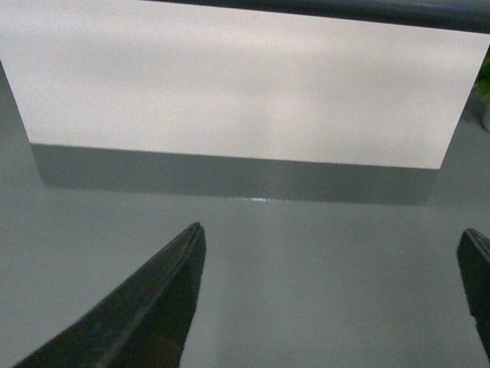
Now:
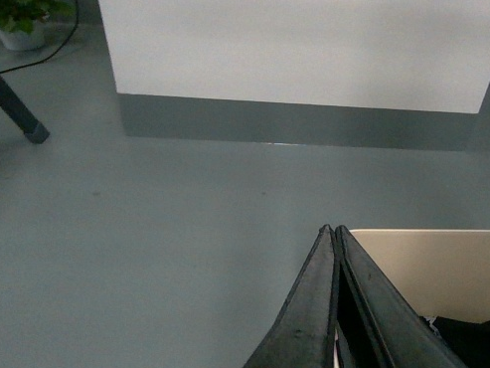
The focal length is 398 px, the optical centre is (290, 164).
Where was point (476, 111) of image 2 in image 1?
[438, 167]
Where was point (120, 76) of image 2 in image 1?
[31, 125]
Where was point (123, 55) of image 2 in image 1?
[31, 102]
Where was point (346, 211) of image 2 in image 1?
[286, 289]
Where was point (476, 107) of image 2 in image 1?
[438, 163]
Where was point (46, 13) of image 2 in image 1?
out of view
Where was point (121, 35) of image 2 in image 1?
[26, 81]
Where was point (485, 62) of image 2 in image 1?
[448, 119]
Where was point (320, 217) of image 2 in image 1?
[255, 297]
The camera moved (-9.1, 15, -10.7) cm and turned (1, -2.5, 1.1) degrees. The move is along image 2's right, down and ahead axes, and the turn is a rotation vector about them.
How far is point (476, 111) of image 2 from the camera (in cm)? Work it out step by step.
In image 1: (438, 167)
Lens distortion: small
Without the rotation = (438, 167) rotated by (-1, 2.5, -1.1) degrees = (458, 171)
Parallax in y = 171 - 111 = 60 px
Pixels from centre = 171 - 164 = 7 px
Depth = (focal length · move down - pixels from centre · move ahead) / parallax = (398 · 15 - 7 · (-10.7)) / 60 = (5970 - (-74.9)) / 60 = 6044.9 / 60 = 100.7 cm
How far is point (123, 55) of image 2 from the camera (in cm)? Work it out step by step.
In image 1: (31, 102)
Lens distortion: small
Without the rotation = (31, 102) rotated by (-1, 2.5, -1.1) degrees = (55, 115)
Parallax in x = 55 - 123 = -68 px
Pixels from centre = 55 - 290 = -235 px
Depth = (focal length · move right - pixels from centre · move ahead) / parallax = (398 · (-9.1) - (-235) · (-10.7)) / (-68) = (-3621.8 - 2514.5) / (-68) = -6136.3 / (-68) = 90.2 cm
